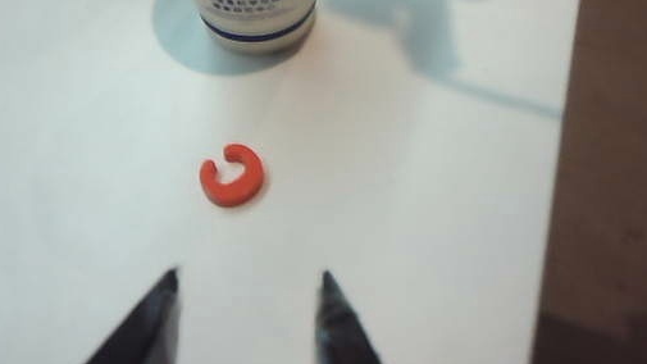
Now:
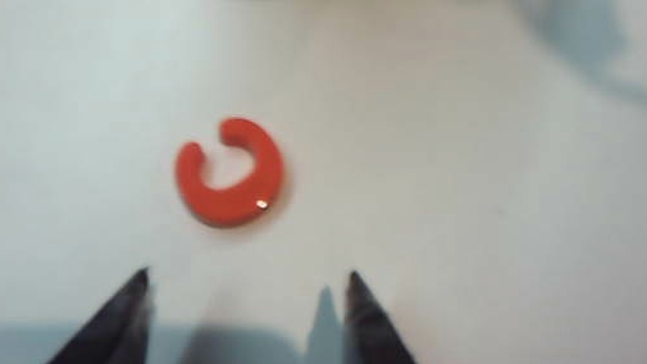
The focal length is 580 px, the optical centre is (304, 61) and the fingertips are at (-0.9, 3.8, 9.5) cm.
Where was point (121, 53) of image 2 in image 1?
[162, 115]
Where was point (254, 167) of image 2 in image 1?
[246, 171]
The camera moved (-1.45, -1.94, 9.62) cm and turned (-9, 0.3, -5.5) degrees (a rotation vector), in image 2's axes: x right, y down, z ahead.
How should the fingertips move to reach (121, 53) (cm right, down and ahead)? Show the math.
Match in image 1: (162, 115)
Lens distortion: small
With the camera's turn undone = (162, 115) rotated by (9, -0.3, 5.5) degrees = (159, 10)
Shift in y = 10 - 53 = -43 px
Pixels from centre = 10 - 61 = -51 px
Depth = (focal length * move down - pixels from centre * move ahead) / shift = (580 * (-1.94) - (-51) * 9.62) / (-43) = (-1125.2 - (-490.62)) / (-43) = -634.58 / (-43) = 14.8 cm
Right of the camera = (x - centre x) * depth / focal length = (121 - 304) * 14.8 / 580 = -4.7 cm
Down from the camera = (y - centre y) * depth / focal length = (53 - 61) * 14.8 / 580 = -0.2 cm
From the fingertips = (right, down, depth) - fingertips = (-4.7, -0.2, 14.8) - (-0.9, 3.8, 9.5) = (-3.8, -4.0, 5.3) cm
Between the fingers? no
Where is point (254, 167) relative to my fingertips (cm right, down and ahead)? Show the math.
Match in image 1: (246, 171)
Lens distortion: small
With the camera's turn undone = (246, 171) rotated by (9, -0.3, 5.5) degrees = (238, 73)
Shift in y = 73 - 167 = -94 px
Pixels from centre = 73 - 61 = 12 px
Depth = (focal length * move down - pixels from centre * move ahead) / shift = (580 * (-1.94) - 12 * 9.62) / (-94) = (-1125.2 - 115.44) / (-94) = -1240.64 / (-94) = 13.2 cm
Right of the camera = (x - centre x) * depth / focal length = (254 - 304) * 13.2 / 580 = -1.1 cm
Down from the camera = (y - centre y) * depth / focal length = (167 - 61) * 13.2 / 580 = 2.4 cm
From the fingertips = (right, down, depth) - fingertips = (-1.1, 2.4, 13.2) - (-0.9, 3.8, 9.5) = (-0.2, -1.4, 3.7) cm
Between the fingers? no
